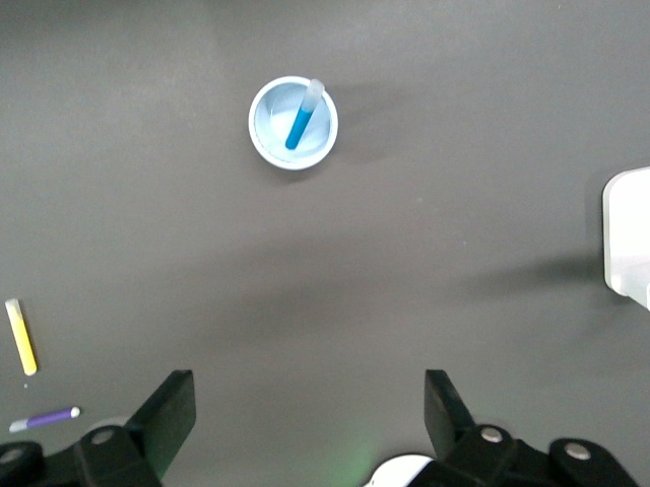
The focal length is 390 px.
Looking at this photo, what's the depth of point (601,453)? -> 9.3 centimetres
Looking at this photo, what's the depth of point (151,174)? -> 52.4 centimetres
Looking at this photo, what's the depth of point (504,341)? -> 57.0 centimetres
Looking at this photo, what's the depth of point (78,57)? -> 48.3 centimetres
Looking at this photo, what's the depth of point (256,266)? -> 55.8 centimetres
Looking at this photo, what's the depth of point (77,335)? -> 61.6 centimetres
